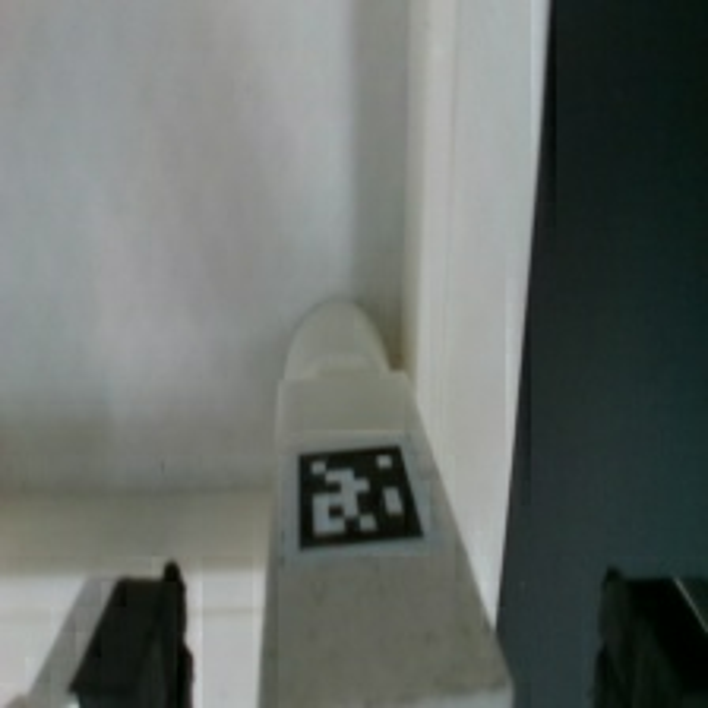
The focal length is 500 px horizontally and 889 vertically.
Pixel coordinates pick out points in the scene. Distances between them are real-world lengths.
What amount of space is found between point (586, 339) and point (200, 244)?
0.391 feet

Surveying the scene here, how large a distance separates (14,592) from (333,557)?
96 millimetres

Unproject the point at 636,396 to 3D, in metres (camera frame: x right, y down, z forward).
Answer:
(0.092, 0.009, 0.166)

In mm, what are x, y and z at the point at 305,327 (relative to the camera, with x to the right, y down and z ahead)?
(-15, -3, 141)

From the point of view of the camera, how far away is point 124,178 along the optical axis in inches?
5.20

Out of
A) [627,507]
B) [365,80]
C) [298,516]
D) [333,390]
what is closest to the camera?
[298,516]

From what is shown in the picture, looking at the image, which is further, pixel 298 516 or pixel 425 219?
pixel 425 219

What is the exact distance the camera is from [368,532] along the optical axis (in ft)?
0.269

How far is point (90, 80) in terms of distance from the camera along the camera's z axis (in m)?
0.127

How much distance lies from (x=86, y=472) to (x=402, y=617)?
11.5cm

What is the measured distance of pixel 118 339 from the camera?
140 mm

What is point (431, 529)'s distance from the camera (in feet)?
0.270

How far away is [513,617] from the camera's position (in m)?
0.179

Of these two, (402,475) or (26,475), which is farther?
(26,475)

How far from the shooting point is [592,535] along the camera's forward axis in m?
0.175

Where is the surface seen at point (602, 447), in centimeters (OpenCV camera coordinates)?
(8.2, 1.9, 16.9)

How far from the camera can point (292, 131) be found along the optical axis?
134 mm

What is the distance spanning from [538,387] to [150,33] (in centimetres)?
12.7

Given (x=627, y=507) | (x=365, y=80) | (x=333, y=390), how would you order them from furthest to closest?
(x=627, y=507) > (x=365, y=80) > (x=333, y=390)

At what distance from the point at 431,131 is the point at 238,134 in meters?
0.053

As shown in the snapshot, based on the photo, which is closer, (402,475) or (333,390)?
(402,475)

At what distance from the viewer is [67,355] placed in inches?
5.50

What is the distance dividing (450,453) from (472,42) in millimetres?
56
